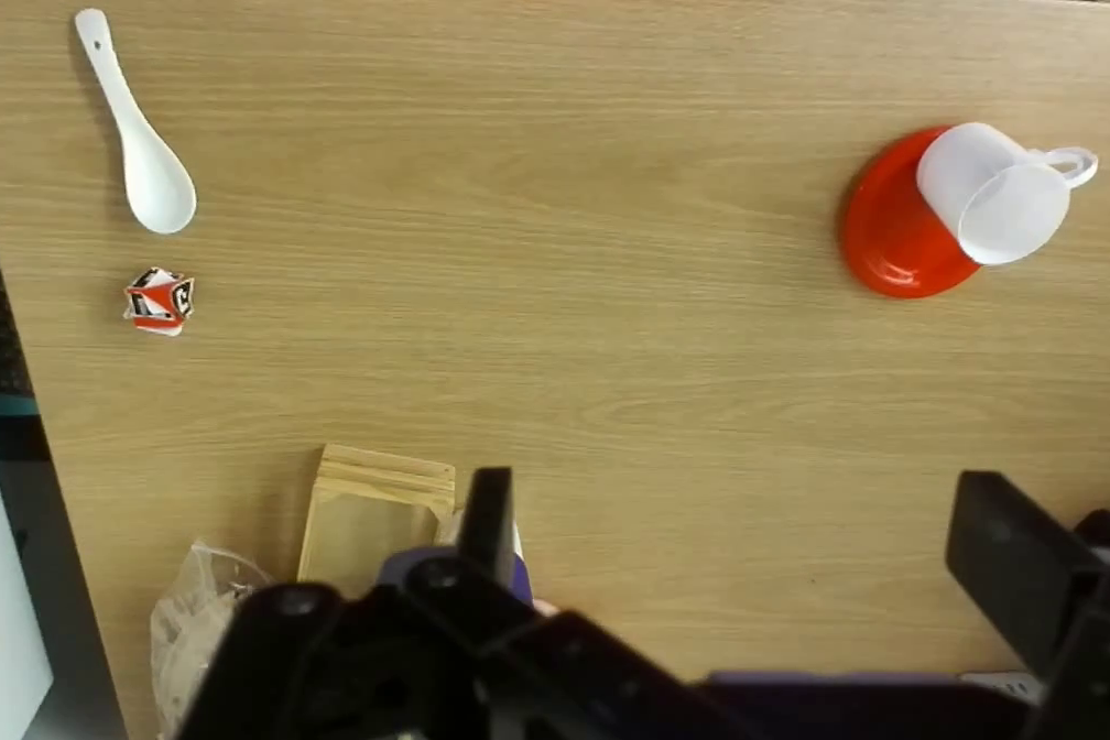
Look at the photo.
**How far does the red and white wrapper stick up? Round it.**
0.04 metres

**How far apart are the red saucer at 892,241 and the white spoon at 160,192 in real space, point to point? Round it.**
0.54 metres

